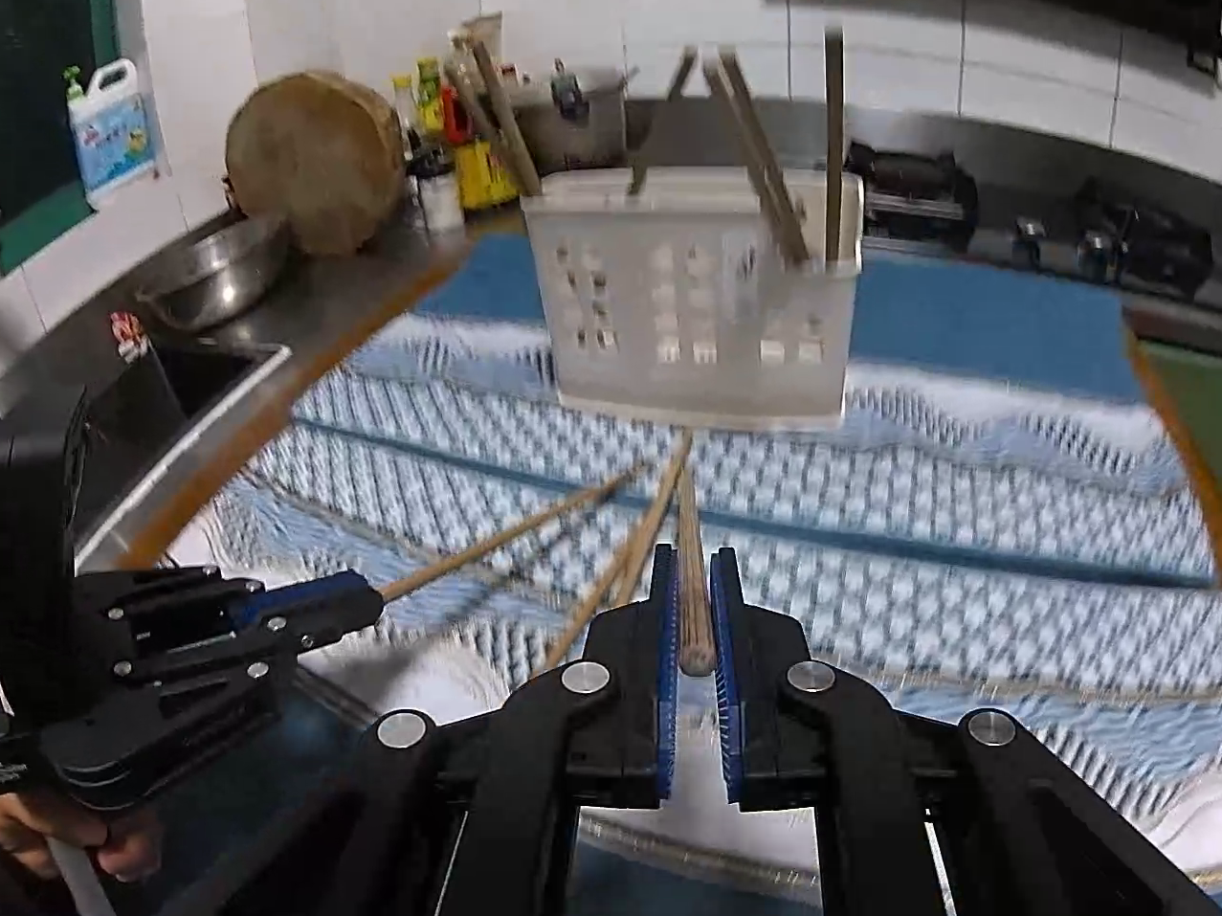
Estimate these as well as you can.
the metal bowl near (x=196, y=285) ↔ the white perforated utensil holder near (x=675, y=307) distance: 0.69 m
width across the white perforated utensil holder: 0.18 m
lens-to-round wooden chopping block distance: 0.67 m
